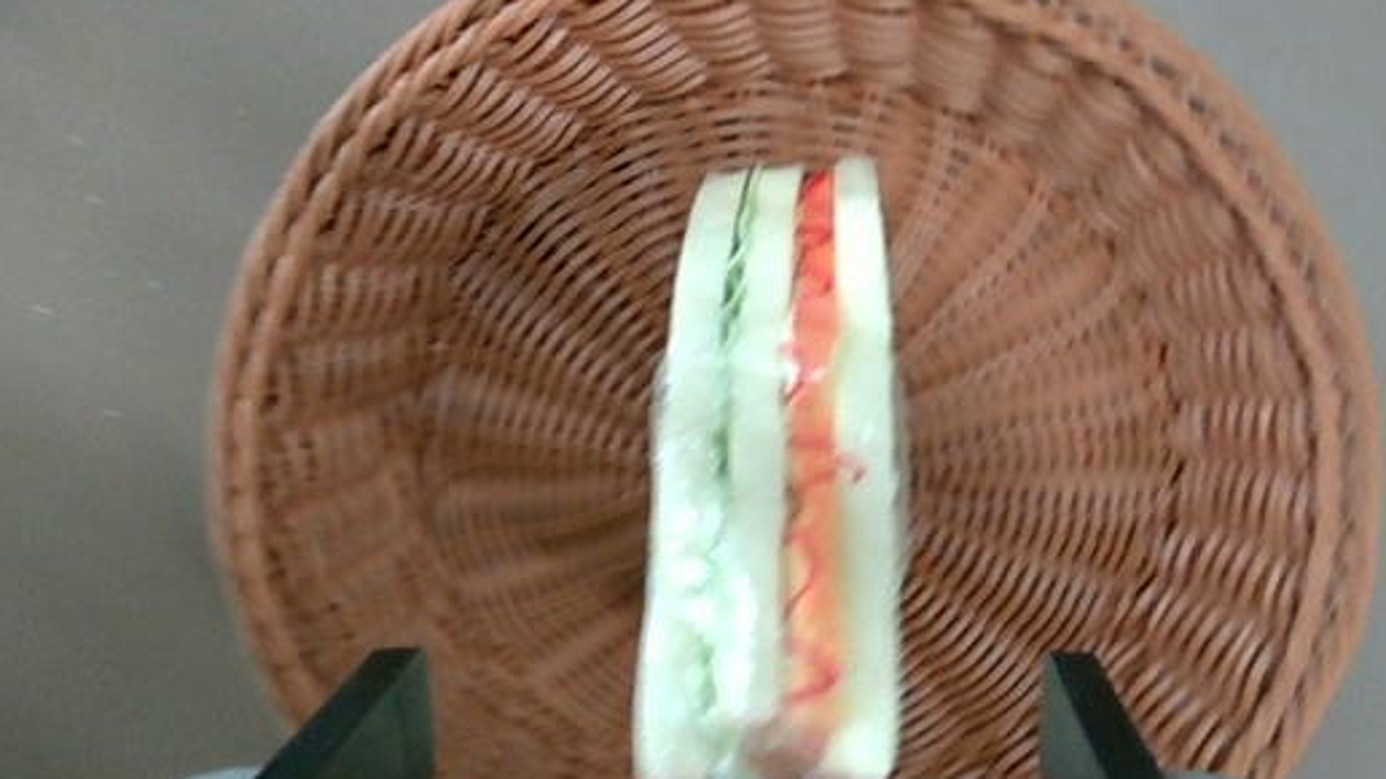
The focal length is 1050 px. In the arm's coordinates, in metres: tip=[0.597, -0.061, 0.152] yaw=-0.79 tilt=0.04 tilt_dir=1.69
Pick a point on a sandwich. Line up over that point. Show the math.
Sandwich: at (774, 484)
Spot straight below the gripper: (763, 575)
Error right in the picture ≈ 0.001 m
Error up in the picture ≈ 0.014 m
Picture right, in the arm's axes = (cos(yaw), sin(yaw)) = (cos(-0.79), sin(-0.79)) = (0.704, -0.710)
Picture up, in the arm's axes = (-sin(yaw), cos(yaw)) = (0.710, 0.704)
Move = error right · picture right + error up · picture up = 0.001 · (0.704, -0.710) + 0.014 · (0.710, 0.704) = (0.011, 0.009) m
Goal = tip + move = (0.597, -0.061) + (0.011, 0.009) = (0.608, -0.052) m
Length of the move = √(0.011² + 0.009²) = 0.014 m
Already lined up (within 0.02 m)? 0.014 < 0.02, so yes
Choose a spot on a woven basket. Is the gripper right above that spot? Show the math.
Woven basket: at (1110, 213)
Spot straight below the gripper: (763, 575)
Error right in the picture ≈ 0.088 m
Error up in the picture ≈ 0.066 m
Picture right, in the arm's axes = (cos(yaw), sin(yaw)) = (cos(-0.79), sin(-0.79)) = (0.704, -0.710)
Picture up, in the arm's axes = (-sin(yaw), cos(yaw)) = (0.710, 0.704)
Move = error right · picture right + error up · picture up = 0.088 · (0.704, -0.710) + 0.066 · (0.710, 0.704) = (0.109, -0.016) m
Goal = tip + move = (0.597, -0.061) + (0.109, -0.016) = (0.706, -0.077) m
Length of the move = √(0.109² + (-0.016)²) = 0.110 m
Lined up (within 0.02 m)? 0.110 ≥ 0.02, so no
